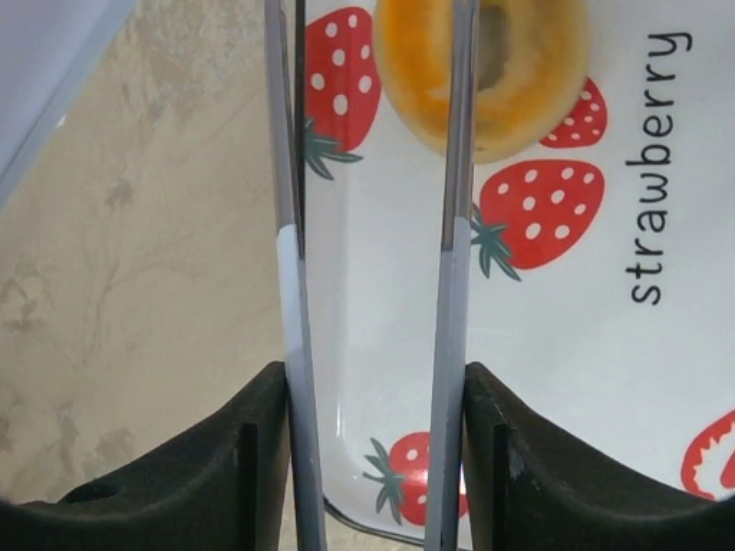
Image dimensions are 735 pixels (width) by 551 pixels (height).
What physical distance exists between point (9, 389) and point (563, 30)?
43.1cm

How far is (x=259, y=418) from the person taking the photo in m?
0.11

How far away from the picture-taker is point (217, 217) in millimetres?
350

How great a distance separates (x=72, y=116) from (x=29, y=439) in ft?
0.75

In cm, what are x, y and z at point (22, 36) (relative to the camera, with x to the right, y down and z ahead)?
(-20.0, -13.8, 36.9)

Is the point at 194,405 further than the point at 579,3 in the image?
Yes

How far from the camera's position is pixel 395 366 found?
30.3 centimetres

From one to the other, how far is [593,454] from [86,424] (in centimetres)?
39.7

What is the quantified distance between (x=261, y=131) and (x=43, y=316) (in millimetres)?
214

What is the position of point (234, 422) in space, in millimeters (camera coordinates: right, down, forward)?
(-22, 24, 102)

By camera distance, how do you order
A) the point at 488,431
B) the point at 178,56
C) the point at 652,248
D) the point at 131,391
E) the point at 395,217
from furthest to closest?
1. the point at 131,391
2. the point at 178,56
3. the point at 395,217
4. the point at 652,248
5. the point at 488,431

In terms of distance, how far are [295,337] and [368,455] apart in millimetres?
194

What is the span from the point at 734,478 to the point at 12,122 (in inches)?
17.89

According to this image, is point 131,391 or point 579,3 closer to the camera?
point 579,3

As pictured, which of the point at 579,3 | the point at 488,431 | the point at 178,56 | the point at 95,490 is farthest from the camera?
the point at 178,56

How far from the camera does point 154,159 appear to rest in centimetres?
36.9

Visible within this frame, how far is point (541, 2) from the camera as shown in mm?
225

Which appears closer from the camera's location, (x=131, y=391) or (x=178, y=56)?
(x=178, y=56)

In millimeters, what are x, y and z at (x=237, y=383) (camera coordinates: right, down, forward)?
(-74, 62, 352)

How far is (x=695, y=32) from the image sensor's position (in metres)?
0.24

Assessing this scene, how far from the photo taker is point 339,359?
1.035ft

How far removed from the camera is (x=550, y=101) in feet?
0.74

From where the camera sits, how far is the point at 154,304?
0.38 meters
